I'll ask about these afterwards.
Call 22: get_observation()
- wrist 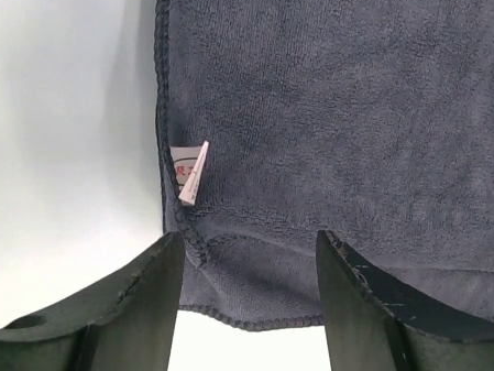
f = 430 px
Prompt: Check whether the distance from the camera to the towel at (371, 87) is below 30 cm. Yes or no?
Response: Yes

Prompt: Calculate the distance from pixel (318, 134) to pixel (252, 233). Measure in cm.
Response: 5.1 cm

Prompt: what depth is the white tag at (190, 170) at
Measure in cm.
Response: 16.9 cm

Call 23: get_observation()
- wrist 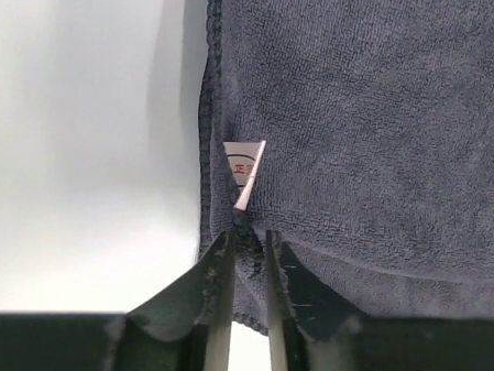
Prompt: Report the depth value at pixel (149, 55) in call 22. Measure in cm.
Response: 16.9 cm

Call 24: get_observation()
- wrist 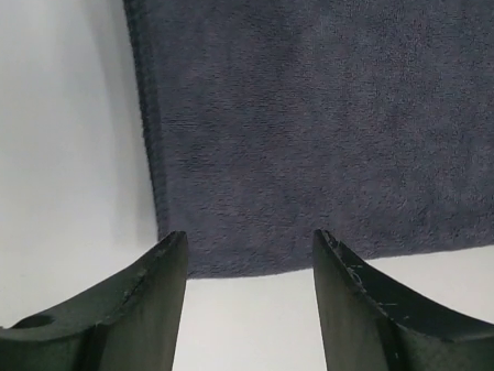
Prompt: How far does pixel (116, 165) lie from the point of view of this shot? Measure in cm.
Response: 21.7 cm

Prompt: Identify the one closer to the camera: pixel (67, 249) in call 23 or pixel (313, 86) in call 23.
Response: Pixel (313, 86) in call 23

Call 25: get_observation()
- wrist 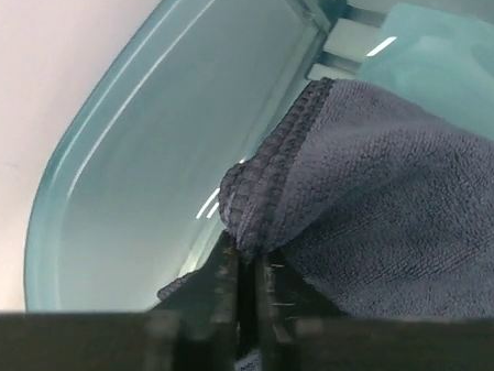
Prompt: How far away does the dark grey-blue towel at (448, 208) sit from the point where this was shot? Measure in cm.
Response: 15.1 cm

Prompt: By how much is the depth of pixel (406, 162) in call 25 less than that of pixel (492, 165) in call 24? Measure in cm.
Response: 9.2 cm

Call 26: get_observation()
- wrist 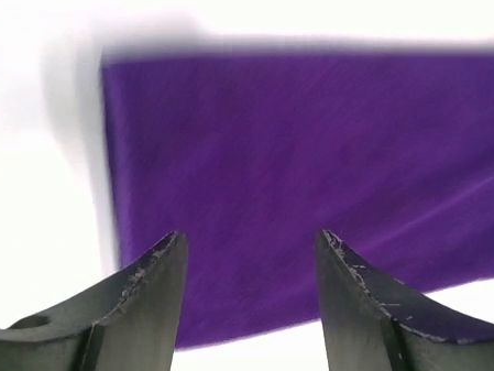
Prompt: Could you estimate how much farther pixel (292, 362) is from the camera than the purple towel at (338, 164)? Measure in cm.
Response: 3.8 cm

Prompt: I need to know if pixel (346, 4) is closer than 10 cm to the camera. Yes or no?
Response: No

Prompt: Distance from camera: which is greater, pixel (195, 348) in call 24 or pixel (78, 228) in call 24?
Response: Pixel (195, 348) in call 24

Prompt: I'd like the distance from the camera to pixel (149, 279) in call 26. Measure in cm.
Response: 9.9 cm

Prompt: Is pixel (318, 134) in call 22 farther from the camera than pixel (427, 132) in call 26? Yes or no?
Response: No

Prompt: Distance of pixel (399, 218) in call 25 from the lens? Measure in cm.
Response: 15.1 cm

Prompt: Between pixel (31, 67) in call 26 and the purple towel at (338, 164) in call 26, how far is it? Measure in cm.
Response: 14.9 cm

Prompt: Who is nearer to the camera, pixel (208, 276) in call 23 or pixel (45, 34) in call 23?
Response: Pixel (208, 276) in call 23

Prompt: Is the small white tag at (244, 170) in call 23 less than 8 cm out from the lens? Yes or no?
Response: No

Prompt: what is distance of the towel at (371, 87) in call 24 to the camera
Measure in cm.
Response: 20.9 cm

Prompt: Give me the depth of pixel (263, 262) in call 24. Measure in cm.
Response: 23.1 cm

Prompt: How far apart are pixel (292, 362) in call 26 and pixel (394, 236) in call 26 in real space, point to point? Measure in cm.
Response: 9.9 cm

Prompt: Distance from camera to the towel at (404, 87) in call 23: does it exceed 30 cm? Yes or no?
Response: No

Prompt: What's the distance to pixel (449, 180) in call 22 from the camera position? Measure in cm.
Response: 20.2 cm

